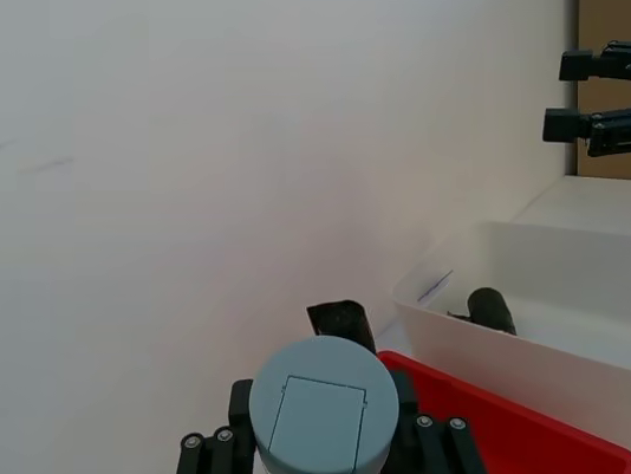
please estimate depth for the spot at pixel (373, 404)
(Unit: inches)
6.4 in.
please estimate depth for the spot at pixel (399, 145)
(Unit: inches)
23.3 in.
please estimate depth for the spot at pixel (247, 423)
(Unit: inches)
6.5 in.
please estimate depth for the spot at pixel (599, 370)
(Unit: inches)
14.3 in.
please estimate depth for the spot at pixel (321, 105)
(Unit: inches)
19.5 in.
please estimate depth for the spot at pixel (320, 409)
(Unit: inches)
6.4 in.
